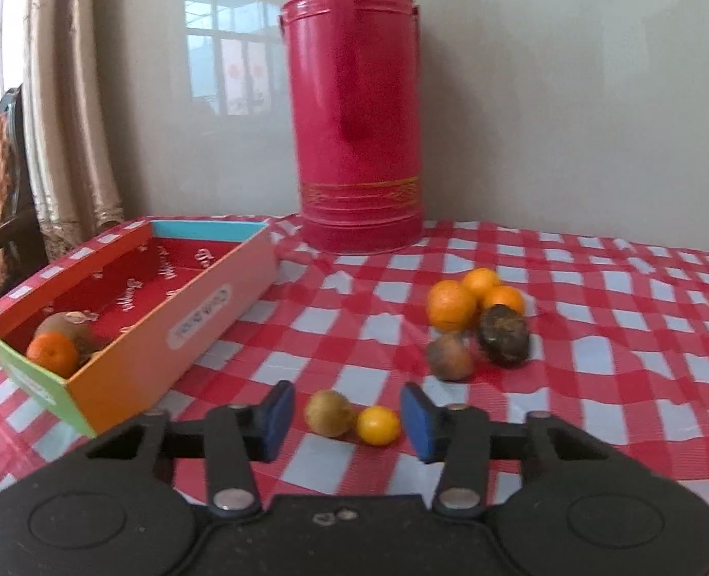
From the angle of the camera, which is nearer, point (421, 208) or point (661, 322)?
point (661, 322)

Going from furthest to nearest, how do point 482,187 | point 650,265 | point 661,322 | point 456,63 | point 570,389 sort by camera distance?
point 482,187
point 456,63
point 650,265
point 661,322
point 570,389

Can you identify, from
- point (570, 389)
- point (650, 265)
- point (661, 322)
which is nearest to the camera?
point (570, 389)

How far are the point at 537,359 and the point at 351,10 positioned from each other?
12.28 inches

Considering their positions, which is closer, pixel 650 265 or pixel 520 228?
pixel 650 265

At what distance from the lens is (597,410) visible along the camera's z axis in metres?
0.188

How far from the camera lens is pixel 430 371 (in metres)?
0.230

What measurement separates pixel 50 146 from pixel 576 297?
841 millimetres

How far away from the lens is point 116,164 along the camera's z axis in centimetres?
66.2

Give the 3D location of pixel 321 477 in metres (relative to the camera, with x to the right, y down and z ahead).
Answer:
(-0.016, 0.093, 0.172)

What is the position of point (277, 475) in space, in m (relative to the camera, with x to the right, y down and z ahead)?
(-0.038, 0.094, 0.174)

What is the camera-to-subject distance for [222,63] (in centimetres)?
50.2

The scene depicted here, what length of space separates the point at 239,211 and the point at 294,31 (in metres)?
0.343

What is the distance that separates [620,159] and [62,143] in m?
0.917

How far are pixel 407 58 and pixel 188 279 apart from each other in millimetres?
321

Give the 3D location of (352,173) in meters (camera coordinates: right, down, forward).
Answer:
(-0.002, -0.114, 0.371)

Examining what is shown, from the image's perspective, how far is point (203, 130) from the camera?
567 mm

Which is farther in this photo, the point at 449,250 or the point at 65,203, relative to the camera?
the point at 65,203

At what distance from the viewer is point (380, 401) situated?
0.715 ft

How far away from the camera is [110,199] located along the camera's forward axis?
628 mm

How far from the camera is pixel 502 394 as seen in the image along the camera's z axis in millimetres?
211

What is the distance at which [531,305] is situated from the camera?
0.291 meters

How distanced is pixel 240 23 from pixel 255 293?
44.0 cm
